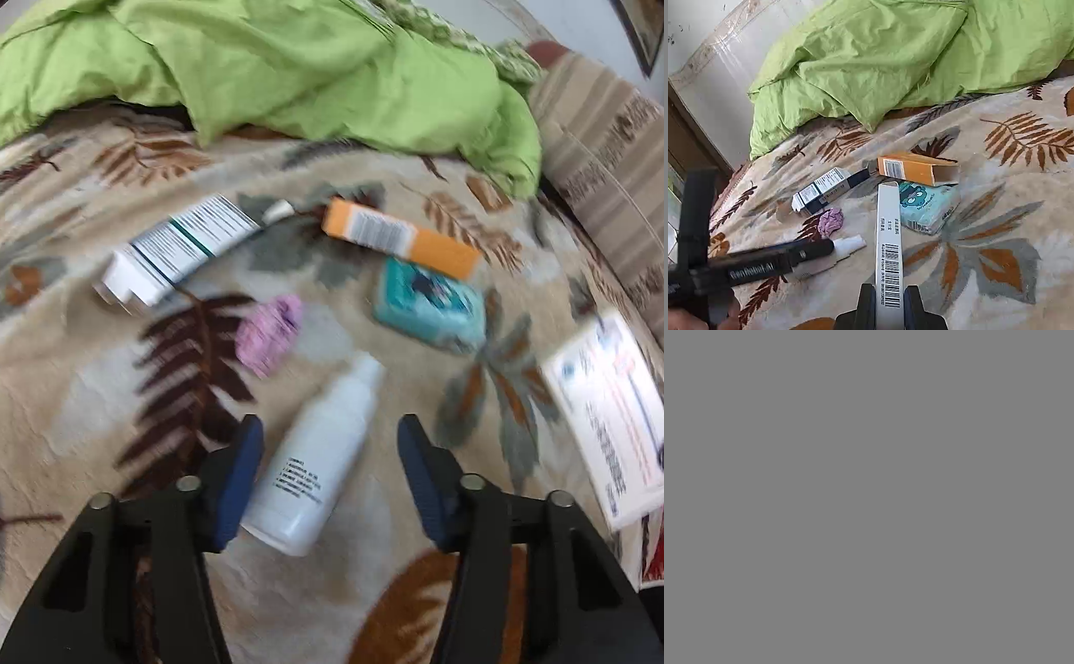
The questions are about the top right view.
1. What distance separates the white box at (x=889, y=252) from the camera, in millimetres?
about 123mm
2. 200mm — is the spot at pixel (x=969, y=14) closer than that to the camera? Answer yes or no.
no
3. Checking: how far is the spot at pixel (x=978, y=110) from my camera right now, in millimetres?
about 413mm
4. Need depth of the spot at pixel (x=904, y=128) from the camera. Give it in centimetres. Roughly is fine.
about 47cm
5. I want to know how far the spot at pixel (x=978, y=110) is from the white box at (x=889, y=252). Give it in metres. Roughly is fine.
about 0.37m
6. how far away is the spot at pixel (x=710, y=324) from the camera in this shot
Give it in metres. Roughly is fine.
about 0.16m
